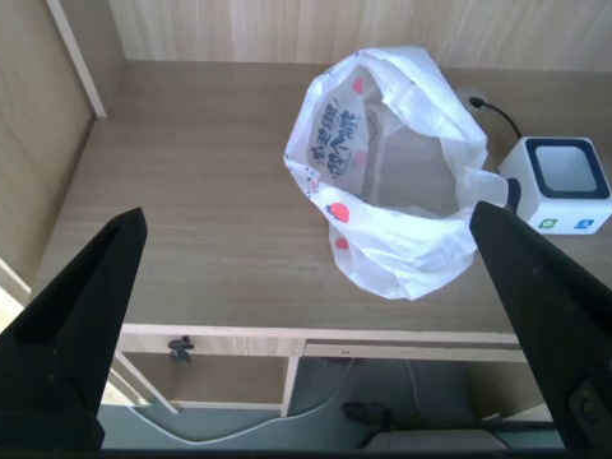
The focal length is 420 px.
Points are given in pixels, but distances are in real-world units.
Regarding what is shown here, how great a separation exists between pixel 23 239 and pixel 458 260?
493mm

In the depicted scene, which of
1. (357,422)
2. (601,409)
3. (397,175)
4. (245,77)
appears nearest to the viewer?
(601,409)

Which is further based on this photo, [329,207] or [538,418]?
[538,418]

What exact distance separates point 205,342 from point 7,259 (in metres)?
0.248

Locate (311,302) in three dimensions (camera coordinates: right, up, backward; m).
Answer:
(0.005, -0.082, -0.472)

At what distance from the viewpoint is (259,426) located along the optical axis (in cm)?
102.7

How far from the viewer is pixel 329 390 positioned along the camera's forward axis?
1.095 m

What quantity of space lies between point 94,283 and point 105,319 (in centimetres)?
1.0

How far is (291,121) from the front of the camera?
64.1cm

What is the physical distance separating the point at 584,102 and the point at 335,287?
54.5cm

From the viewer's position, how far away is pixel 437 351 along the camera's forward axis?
0.574 metres

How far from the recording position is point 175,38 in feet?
2.179

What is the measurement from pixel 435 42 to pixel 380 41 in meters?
0.087

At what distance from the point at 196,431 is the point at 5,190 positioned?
0.788 m

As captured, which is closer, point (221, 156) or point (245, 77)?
point (221, 156)

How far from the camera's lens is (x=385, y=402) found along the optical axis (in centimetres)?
109.4

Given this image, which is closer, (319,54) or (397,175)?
(397,175)

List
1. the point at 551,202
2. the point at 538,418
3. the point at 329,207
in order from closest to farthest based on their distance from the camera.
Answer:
the point at 329,207, the point at 551,202, the point at 538,418

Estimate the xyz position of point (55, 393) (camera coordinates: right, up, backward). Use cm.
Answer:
(-4.5, -3.0, -7.2)

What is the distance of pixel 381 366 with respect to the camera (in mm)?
1155

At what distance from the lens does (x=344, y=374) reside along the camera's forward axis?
1.123 metres

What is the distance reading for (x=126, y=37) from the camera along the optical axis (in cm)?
65.6

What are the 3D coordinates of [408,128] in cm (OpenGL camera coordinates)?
(14.3, 14.4, -61.8)
